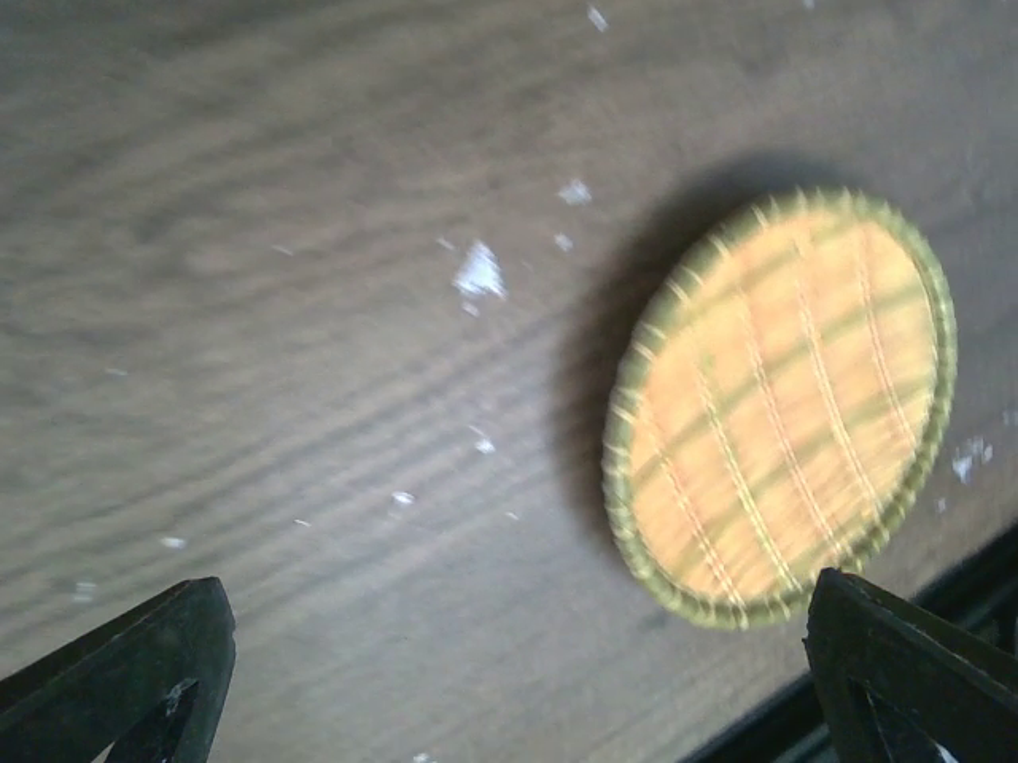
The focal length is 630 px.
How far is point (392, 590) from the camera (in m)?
0.21
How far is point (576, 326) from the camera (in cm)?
21.9
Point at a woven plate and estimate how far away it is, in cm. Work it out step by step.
Position in the image: (783, 393)
Edge pixels: (677, 611), (881, 203)
Size in pixels = sqrt((881 - 677)**2 + (611 - 203)**2) = 456 px
True size ~ 17.2 cm
Depth = focal length * true size / size in pixels = 630 * 17.2 / 456 = 23.8 cm
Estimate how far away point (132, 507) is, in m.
0.18
